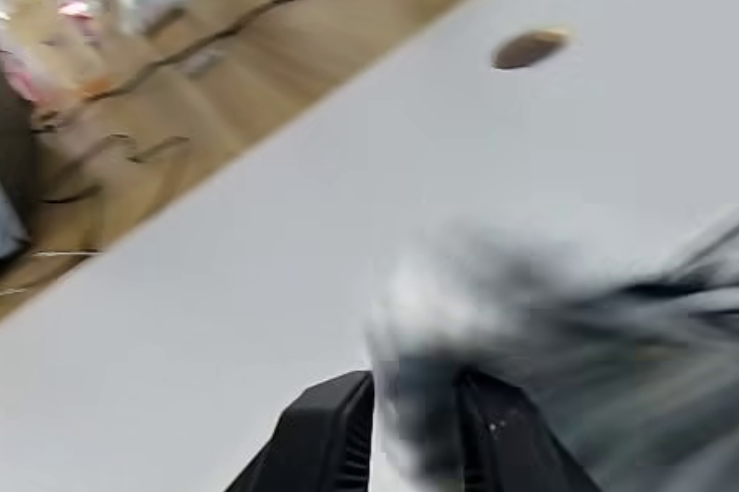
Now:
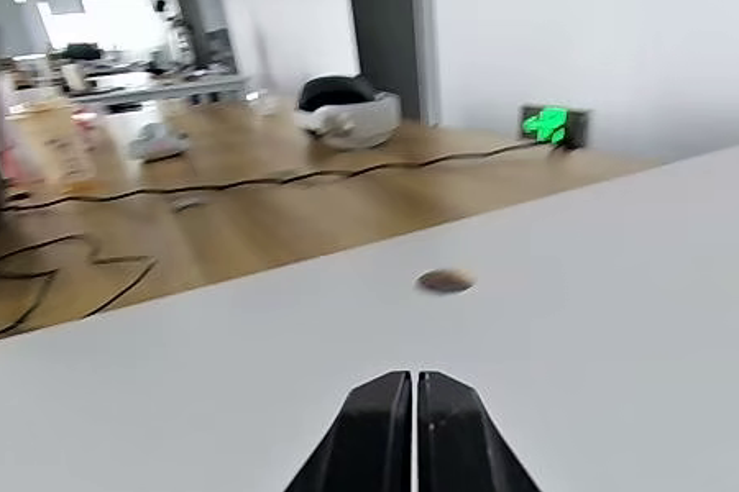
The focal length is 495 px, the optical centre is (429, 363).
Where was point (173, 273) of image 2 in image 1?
[211, 144]
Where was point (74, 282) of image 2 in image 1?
[123, 188]
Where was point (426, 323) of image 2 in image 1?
[520, 112]
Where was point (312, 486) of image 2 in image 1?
on the gripper
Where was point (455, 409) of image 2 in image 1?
on the gripper
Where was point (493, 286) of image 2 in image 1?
[599, 31]
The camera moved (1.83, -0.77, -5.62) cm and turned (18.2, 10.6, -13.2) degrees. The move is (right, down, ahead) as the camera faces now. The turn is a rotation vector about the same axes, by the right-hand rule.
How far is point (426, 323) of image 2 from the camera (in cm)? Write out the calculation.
In image 1: (520, 112)
Lens distortion: small
Corrected for the turn = (520, 112) rotated by (-18.2, -10.6, 13.2) degrees = (455, 303)
Disparity in x = 455 − 426 = 29 px
Pixels from centre = 455 − 429 = 26 px
Depth = (focal length × move right − pixels from centre × move ahead) ÷ disparity = (495 × 1.83 − 26 × (-5.62)) ÷ 29 = (905.85 − (-146.12)) ÷ 29 = 1051.97 ÷ 29 = 36.3 cm
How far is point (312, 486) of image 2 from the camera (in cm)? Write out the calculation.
In image 1: it moves with the camera, so can't triangulate
Estimated depth ≈ 6.4 cm
